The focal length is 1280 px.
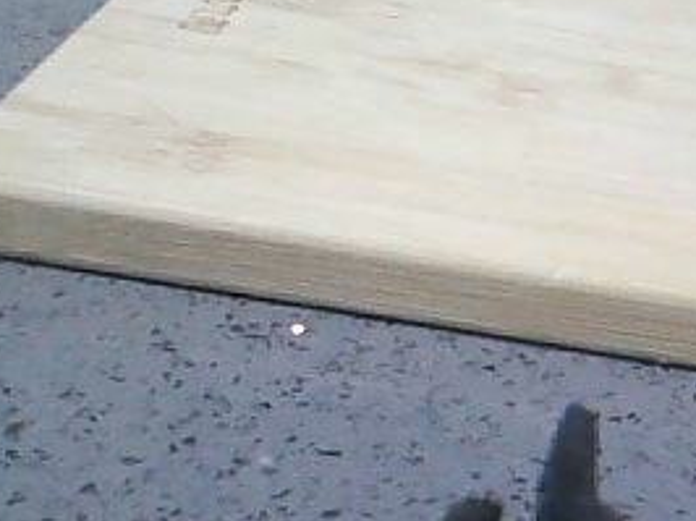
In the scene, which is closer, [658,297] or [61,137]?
[658,297]

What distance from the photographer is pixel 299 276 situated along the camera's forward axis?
0.814ft

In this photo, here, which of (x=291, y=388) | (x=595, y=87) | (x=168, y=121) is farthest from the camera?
(x=595, y=87)

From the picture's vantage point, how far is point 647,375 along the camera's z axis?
23.9 centimetres

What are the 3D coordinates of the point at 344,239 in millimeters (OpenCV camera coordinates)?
(-1, -4, 245)

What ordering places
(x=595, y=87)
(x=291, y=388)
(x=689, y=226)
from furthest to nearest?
(x=595, y=87) > (x=689, y=226) > (x=291, y=388)

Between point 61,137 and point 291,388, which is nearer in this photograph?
point 291,388

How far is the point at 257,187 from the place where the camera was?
10.21 inches

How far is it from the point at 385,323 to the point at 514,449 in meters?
0.04

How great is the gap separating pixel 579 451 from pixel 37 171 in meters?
0.16

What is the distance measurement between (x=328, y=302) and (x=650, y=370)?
0.06 meters

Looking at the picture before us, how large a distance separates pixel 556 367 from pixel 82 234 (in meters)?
0.09

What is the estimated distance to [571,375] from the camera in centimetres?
23.7

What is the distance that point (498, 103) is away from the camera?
0.994 feet

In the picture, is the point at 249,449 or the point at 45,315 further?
the point at 45,315

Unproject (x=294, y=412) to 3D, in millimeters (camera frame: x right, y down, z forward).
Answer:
(-9, 26, 224)

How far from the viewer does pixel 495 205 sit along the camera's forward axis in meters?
0.26

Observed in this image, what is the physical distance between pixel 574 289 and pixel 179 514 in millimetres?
84

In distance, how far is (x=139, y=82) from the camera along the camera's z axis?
0.972ft

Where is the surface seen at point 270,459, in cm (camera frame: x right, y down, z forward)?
(-1.2, 3.2, 21.2)

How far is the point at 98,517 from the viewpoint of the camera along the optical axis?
0.20 m

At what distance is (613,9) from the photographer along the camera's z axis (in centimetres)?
36.5
